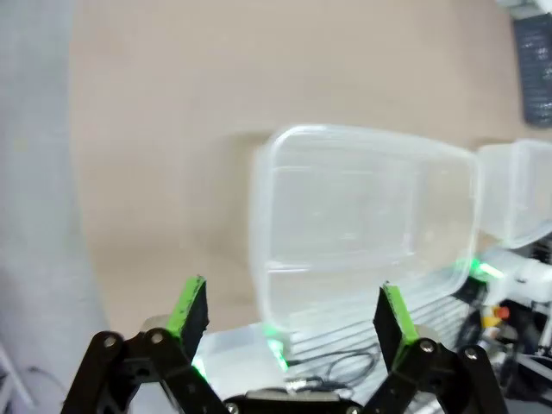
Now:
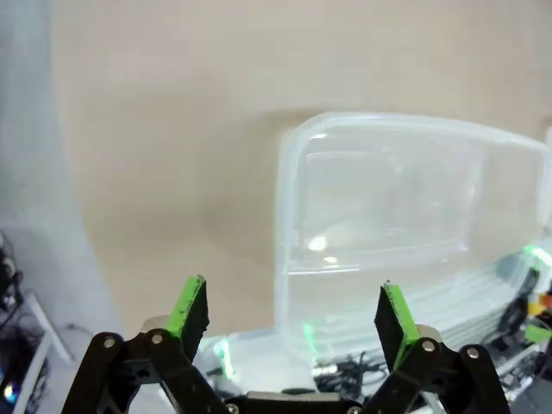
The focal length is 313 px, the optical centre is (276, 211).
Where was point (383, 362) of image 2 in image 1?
[349, 378]
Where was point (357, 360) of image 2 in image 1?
[325, 376]
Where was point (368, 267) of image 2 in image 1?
[329, 269]
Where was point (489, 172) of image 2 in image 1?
[426, 185]
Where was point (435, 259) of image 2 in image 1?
[386, 261]
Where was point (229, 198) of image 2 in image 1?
[212, 206]
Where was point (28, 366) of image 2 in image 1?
out of view
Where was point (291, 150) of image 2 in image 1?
[261, 166]
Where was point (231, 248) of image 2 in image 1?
[213, 250]
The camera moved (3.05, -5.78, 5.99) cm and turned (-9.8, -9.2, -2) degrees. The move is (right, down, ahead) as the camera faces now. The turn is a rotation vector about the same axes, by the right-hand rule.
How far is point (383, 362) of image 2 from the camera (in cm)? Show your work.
Match in image 1: (349, 378)
Lens distortion: too large to triangulate
Depth by eye ≈ 66.7 cm
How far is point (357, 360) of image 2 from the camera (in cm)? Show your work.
Match in image 1: (325, 376)
Lens distortion: too large to triangulate
Depth by eye ≈ 63.2 cm
